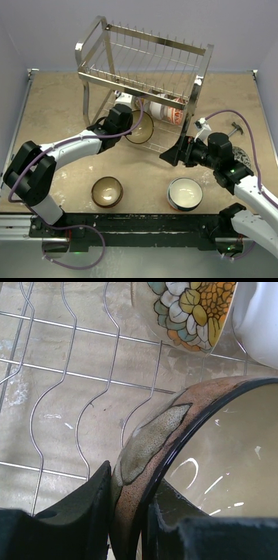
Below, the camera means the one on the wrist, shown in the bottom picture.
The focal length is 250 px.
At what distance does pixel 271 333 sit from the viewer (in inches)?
6.32

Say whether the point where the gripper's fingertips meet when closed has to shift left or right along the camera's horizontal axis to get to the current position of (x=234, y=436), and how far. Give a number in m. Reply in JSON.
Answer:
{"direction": "right", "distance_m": 0.066}

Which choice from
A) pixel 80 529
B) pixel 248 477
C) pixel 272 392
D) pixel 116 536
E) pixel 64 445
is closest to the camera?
pixel 80 529

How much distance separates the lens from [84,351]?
26.2cm

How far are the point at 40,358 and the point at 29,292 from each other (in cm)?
7.5

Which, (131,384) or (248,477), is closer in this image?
(248,477)

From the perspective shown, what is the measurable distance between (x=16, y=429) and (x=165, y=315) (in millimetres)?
183

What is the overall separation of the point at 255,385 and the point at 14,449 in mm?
228

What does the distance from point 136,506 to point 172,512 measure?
0.015 meters

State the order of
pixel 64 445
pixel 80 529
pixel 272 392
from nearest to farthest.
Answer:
pixel 80 529, pixel 272 392, pixel 64 445

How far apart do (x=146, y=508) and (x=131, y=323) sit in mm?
226

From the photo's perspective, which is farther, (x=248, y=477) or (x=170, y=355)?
(x=170, y=355)

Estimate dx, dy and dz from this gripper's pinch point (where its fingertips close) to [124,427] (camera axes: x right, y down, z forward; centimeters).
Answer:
(-1.0, -2.0, 10.1)

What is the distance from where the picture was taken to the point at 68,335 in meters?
0.265

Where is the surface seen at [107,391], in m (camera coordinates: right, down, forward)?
(-0.032, -0.030, 0.256)

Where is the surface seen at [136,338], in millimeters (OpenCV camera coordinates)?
(-2, -88, 265)

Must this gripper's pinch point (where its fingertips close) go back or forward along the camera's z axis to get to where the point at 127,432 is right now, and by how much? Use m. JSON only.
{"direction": "forward", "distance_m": 0.103}

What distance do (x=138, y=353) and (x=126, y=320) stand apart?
39 mm

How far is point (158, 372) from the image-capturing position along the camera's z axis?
0.853 ft

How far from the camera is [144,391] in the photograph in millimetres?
257

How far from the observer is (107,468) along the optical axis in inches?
5.27

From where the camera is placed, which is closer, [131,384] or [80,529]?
[80,529]

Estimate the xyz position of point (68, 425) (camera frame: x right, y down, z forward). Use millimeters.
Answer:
(-71, 5, 251)

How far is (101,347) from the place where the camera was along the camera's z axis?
0.263m

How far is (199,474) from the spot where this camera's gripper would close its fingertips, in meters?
0.048

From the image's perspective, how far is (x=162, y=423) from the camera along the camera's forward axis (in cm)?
9.5

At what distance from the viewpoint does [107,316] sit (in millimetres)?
268
